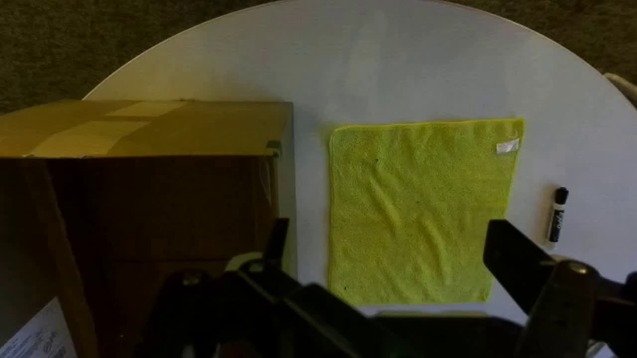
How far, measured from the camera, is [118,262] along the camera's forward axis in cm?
65.6

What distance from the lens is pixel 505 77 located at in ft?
1.820

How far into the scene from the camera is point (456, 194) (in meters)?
0.629

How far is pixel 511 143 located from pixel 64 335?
76.1cm

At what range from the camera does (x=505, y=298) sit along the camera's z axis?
72.0cm

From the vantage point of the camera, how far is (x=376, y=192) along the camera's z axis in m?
0.629

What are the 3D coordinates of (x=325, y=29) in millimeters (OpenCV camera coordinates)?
(8, -219, 528)

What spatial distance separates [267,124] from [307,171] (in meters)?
0.216

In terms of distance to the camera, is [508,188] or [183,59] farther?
[508,188]

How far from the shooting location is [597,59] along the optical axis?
5.018 feet

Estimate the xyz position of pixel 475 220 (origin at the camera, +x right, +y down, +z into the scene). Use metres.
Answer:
(0.275, 0.071, 0.649)

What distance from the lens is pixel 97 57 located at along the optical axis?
4.990 ft

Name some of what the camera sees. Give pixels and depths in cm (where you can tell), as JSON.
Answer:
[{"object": "round table", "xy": [398, 65], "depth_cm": 54.8}, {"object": "open cardboard box", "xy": [199, 129]}, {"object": "yellow-green towel", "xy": [422, 208], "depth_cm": 64.0}]

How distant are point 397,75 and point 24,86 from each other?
1735 millimetres

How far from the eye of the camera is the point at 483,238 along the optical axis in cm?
66.3

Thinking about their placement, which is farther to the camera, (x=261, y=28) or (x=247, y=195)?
(x=247, y=195)

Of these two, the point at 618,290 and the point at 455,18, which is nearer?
the point at 618,290

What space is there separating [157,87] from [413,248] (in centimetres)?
51.3
